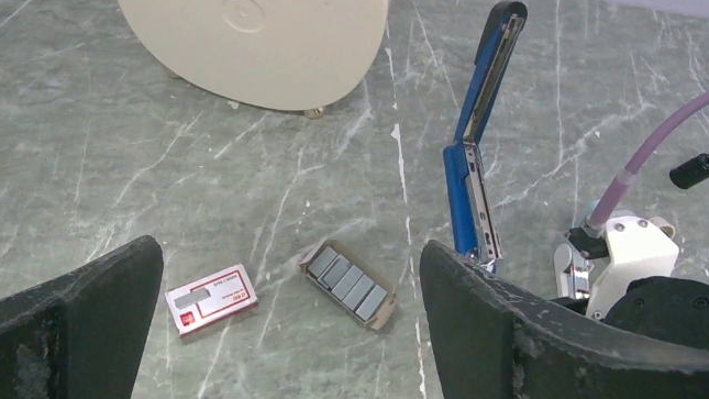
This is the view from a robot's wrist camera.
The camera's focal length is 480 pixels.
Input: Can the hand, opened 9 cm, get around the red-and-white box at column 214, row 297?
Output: Yes
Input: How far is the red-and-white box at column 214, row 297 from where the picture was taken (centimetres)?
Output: 39.0 cm
